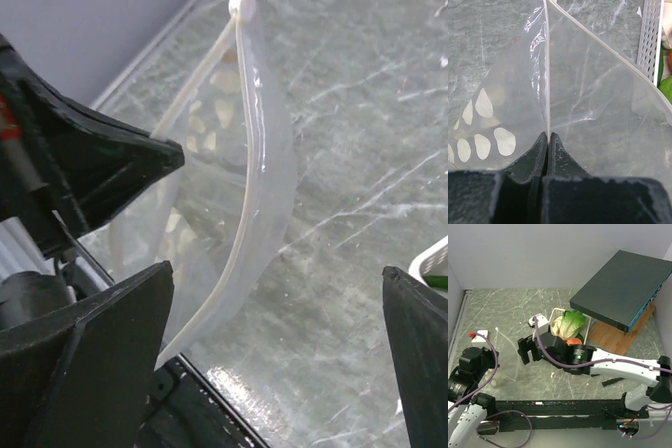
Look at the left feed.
(1) Measure how far the bag at column 257, row 159 and the surface at column 181, row 422 are from each other. (in mm)
Solution: 308
(2) Tell me the distance from the viewpoint to the bag at column 257, row 159. (in mm)
Solution: 222
(3) If I'm looking through this camera, how far away is the surface at column 254, row 195, in mm?
Solution: 225
(4) depth of the surface at column 156, row 46
(in mm)
Solution: 598
(5) Checking: how far is the surface at column 135, row 50 from my camera right now, in mm?
Solution: 624
(6) In this picture, how far from the camera is the surface at column 181, row 422, in mm?
Solution: 415
(7) Work out which of the surface at column 270, row 337 and the surface at column 240, row 44 is closer to the camera.
Solution: surface at column 240, row 44
